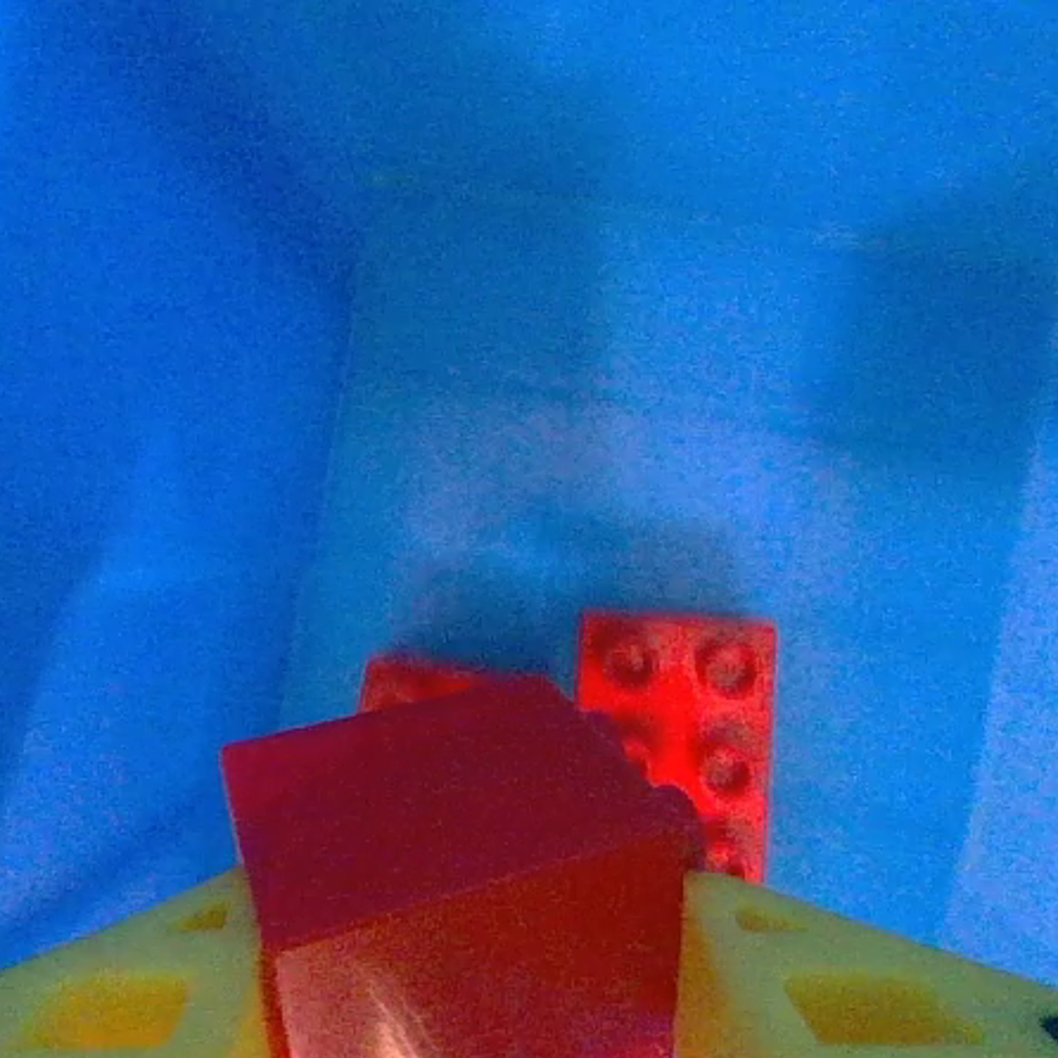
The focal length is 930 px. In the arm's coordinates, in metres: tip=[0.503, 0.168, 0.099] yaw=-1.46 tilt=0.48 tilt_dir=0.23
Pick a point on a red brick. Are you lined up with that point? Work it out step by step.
Red brick: at (423, 831)
Spot straight below the gripper: (486, 923)
Offset right in the picture ~ -0.006 m
Offset up in the picture ~ 0.012 m
Picture right, in the arm's axes = (cos(yaw), sin(yaw)) = (cos(-1.46), sin(-1.46)) = (0.111, -0.994)
Picture up, in the arm's axes = (-sin(yaw), cos(yaw)) = (0.994, 0.111)
Move = offset right * picture right + offset up * picture up = -0.006 * (0.111, -0.994) + 0.012 * (0.994, 0.111) = (0.011, 0.007) m
New position = tip + move = (0.503, 0.168) + (0.011, 0.007) = (0.514, 0.175) m
Distance to move = sqrt(0.011**2 + 0.007**2) = 0.013 m
Lined up (within 0.02 m)? 0.013 < 0.02, so yes
